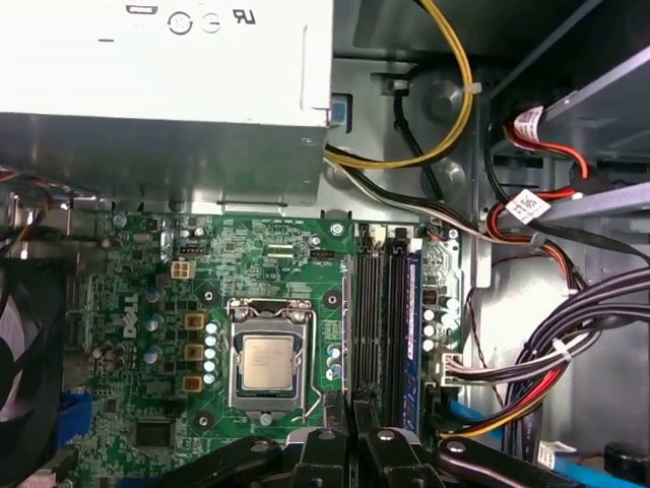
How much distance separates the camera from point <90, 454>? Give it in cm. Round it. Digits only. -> 24
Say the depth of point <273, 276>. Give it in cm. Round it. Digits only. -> 25
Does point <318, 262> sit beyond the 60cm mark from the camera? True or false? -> False.
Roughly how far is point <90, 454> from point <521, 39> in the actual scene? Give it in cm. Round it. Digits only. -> 35
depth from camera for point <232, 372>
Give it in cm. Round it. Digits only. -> 24
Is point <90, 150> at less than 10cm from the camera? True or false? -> False.
